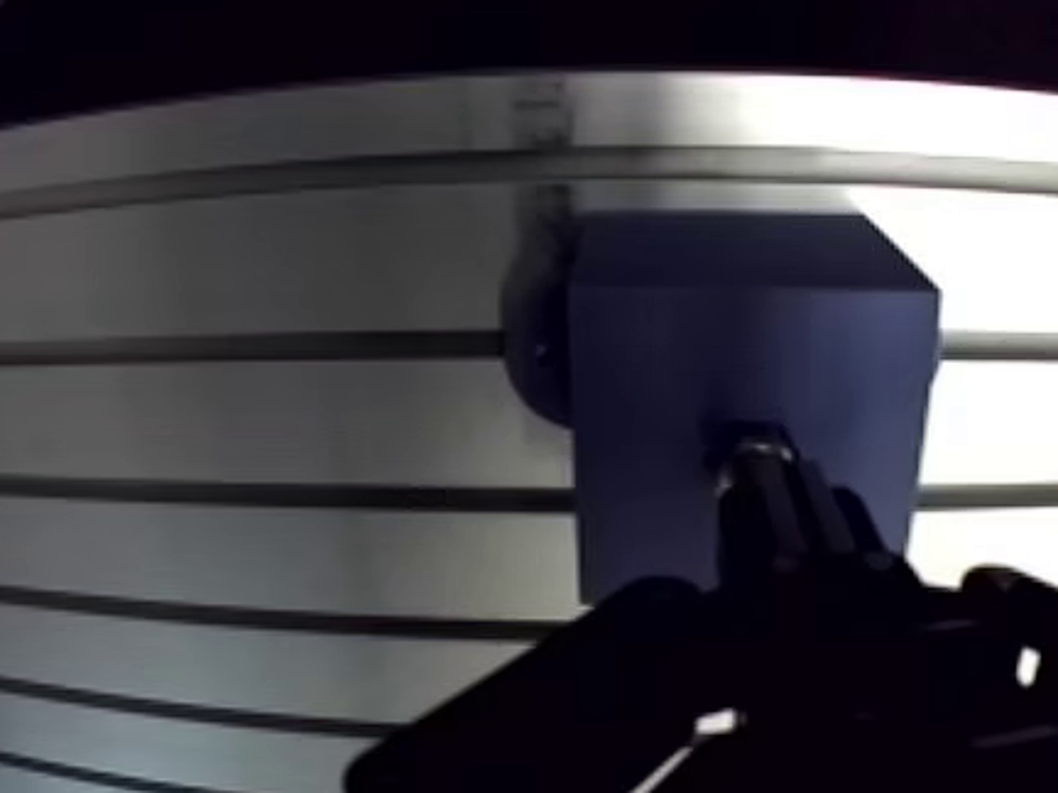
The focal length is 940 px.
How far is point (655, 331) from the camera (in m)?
0.183
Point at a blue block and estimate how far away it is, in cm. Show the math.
Pixel: (753, 319)
Edge pixels: (571, 407), (926, 407)
Size in pixels = 926 - 571 = 355 px
True size ≈ 7.3 cm
Distance = focal length × true size / size in pixels = 940 × 7.3 / 355 = 19.3 cm
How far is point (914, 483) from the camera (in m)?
0.196
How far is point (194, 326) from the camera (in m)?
0.259
